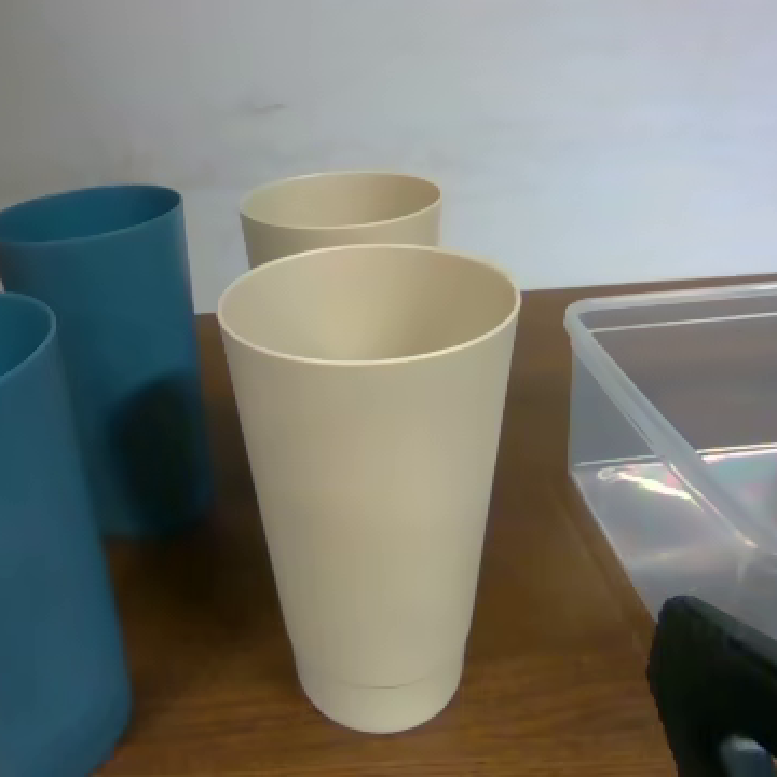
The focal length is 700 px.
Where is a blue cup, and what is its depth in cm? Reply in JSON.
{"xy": [89, 244], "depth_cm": 28.2}
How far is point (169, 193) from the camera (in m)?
0.335
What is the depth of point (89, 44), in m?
0.521
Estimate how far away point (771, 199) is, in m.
0.596
